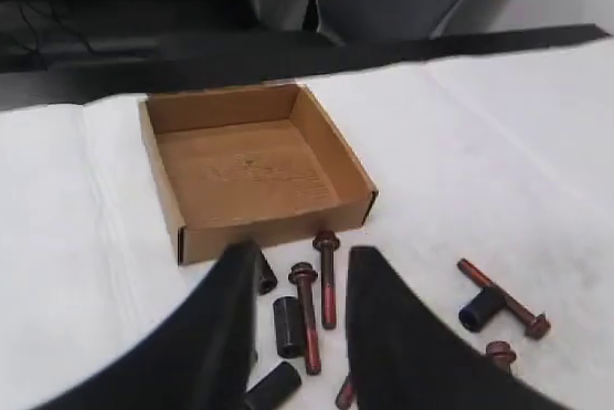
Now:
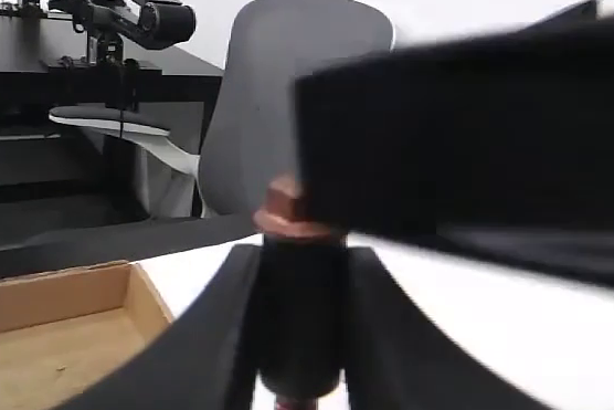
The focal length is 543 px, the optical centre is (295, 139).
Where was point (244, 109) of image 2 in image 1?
out of view
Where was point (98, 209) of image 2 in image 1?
[213, 14]
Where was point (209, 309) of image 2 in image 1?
on the gripper
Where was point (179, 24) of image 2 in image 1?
out of view
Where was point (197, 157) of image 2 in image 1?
out of view
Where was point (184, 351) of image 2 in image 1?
on the gripper
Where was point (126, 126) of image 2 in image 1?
out of view
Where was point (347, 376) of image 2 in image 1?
on the gripper
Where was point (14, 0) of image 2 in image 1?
out of view
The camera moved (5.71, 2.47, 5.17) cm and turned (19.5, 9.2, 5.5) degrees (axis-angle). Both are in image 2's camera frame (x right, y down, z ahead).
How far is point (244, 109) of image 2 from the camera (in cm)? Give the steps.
Same point in image 1: out of view, so can't triangulate
Depth by eye ≈ 116.5 cm
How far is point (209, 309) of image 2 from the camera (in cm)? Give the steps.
Same point in image 1: it moves with the camera, so can't triangulate
Depth by eye ≈ 8.7 cm
